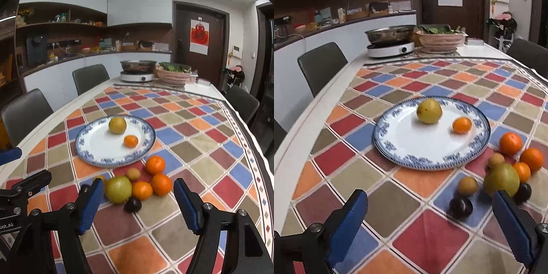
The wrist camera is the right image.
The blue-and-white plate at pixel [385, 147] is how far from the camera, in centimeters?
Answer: The camera is 29.3 cm from the blue-and-white plate at pixel [385, 147].
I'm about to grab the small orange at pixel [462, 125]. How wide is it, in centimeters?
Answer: Best guess: 3.6 cm.
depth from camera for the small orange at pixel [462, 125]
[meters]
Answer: 0.312 m or so.
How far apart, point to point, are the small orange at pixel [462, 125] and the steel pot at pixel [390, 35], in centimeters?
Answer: Approximately 66.9 cm.
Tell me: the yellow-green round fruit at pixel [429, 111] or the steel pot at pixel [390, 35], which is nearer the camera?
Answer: The yellow-green round fruit is closer to the camera.
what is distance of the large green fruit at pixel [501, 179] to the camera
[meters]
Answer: 0.200 m.
